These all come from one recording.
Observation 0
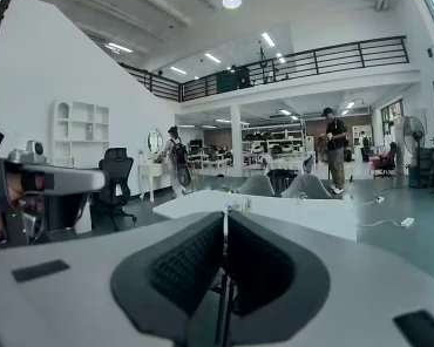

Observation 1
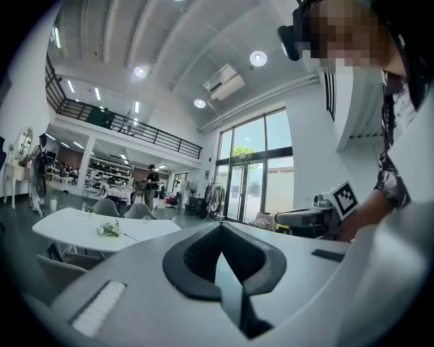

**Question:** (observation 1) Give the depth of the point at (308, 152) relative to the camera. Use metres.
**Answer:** 2.16 meters.

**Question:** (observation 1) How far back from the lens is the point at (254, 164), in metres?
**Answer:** 3.72 meters.

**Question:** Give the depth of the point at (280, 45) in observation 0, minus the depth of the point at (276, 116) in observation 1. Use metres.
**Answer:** 0.89 meters.

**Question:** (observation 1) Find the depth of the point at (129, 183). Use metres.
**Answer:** 3.46 meters.

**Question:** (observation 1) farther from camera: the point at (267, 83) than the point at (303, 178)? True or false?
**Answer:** True.

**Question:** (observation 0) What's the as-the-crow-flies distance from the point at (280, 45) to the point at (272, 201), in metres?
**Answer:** 5.17 meters.

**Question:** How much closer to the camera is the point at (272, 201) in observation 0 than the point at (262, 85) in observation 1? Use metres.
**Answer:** 1.88 meters.

